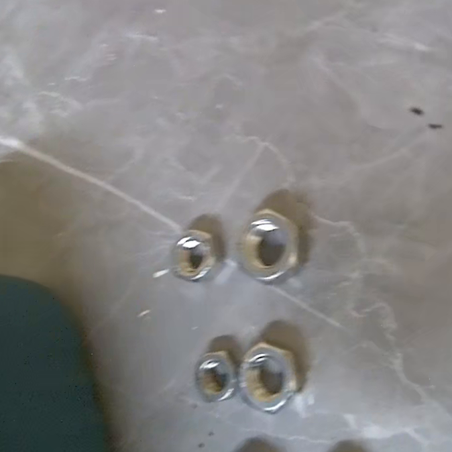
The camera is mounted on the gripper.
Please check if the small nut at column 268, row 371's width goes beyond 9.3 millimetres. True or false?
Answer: true
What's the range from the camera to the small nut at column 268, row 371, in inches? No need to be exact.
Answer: ~7 inches
